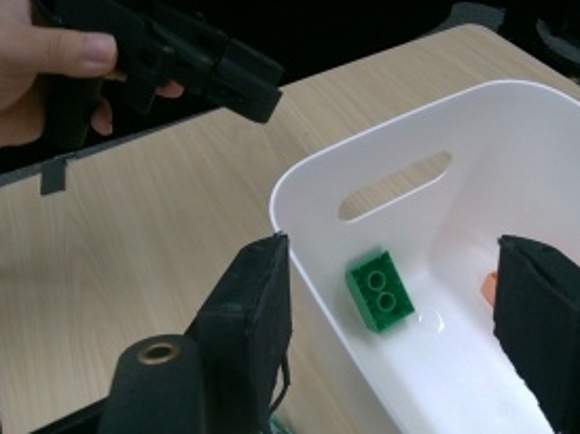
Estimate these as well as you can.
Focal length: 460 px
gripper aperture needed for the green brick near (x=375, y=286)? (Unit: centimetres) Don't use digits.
Three centimetres.
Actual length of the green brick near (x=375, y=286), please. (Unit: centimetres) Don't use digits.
Five centimetres.
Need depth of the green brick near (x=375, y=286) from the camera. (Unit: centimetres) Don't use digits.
Thirty-one centimetres.
